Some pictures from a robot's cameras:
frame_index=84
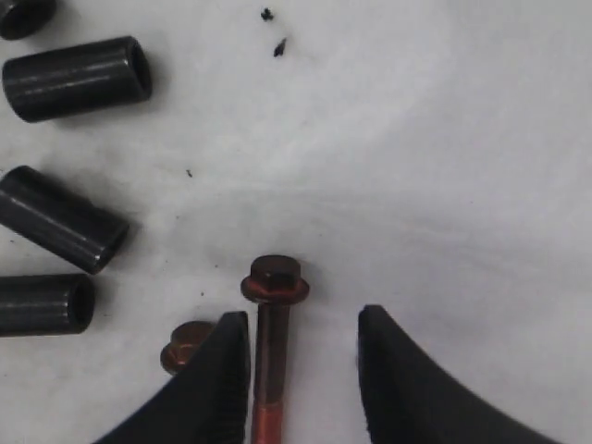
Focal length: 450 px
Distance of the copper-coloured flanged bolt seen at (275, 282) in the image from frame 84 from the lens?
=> 133 mm
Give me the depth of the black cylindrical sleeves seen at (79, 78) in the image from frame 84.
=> 117 mm
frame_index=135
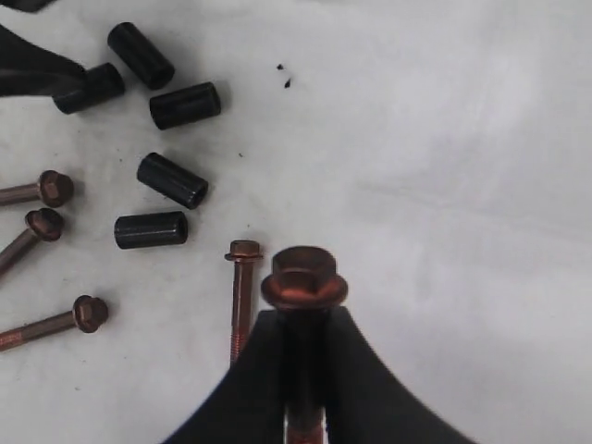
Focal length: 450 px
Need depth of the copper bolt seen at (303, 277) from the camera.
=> 93 mm
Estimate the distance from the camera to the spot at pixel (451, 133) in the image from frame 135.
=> 225 mm
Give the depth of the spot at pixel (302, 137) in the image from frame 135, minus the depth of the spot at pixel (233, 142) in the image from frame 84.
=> 95 mm
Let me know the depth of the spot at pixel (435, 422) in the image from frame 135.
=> 68 mm
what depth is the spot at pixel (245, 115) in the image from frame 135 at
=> 232 mm
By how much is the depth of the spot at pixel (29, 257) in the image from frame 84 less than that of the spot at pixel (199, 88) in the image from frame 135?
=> 84 mm
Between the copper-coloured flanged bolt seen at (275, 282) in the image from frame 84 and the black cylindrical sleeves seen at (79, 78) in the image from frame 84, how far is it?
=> 76 mm
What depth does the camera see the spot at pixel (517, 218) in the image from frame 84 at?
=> 145 mm
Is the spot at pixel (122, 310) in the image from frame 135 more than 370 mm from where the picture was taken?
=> No
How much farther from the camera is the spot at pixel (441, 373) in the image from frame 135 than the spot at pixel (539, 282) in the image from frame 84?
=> 75 mm
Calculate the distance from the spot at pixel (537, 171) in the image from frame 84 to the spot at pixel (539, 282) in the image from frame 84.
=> 37 mm
